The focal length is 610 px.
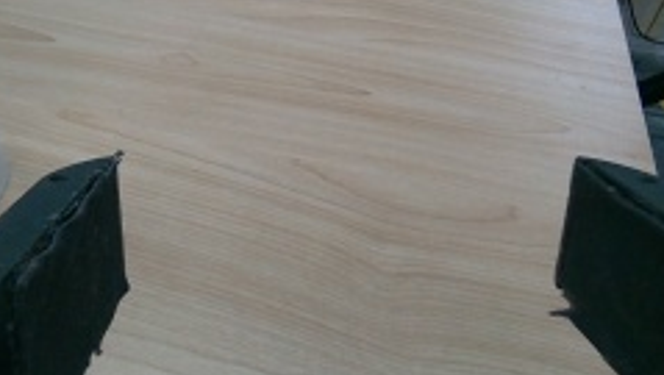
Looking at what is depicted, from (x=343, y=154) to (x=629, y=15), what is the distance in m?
1.450

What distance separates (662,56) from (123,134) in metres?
1.405

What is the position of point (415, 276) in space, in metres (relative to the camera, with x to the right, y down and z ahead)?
(0.032, 0.034, 0.239)

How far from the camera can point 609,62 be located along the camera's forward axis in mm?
344

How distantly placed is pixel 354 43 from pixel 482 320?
0.577 ft

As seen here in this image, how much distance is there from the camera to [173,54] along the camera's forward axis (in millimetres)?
320

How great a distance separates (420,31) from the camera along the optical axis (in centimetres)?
35.1

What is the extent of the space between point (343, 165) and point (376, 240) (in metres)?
0.043

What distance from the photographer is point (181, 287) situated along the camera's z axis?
8.86 inches

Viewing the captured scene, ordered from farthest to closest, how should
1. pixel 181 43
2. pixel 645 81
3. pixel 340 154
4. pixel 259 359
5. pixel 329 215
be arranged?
pixel 645 81, pixel 181 43, pixel 340 154, pixel 329 215, pixel 259 359

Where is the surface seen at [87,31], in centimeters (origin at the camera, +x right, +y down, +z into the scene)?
(-13.8, -8.8, 32.7)

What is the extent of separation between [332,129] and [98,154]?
0.357 ft

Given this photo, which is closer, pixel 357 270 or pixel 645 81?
pixel 357 270

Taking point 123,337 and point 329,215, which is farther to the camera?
point 329,215

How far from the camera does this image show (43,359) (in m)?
0.068

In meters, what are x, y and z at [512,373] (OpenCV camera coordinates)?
(0.061, 0.063, 0.216)

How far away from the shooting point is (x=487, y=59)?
337mm

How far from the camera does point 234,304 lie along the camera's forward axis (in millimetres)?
223

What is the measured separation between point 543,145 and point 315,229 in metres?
0.121

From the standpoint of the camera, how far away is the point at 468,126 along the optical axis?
299 mm

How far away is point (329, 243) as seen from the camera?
245 millimetres

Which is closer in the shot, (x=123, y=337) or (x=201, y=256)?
(x=123, y=337)

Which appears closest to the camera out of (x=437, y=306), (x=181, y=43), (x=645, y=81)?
(x=437, y=306)
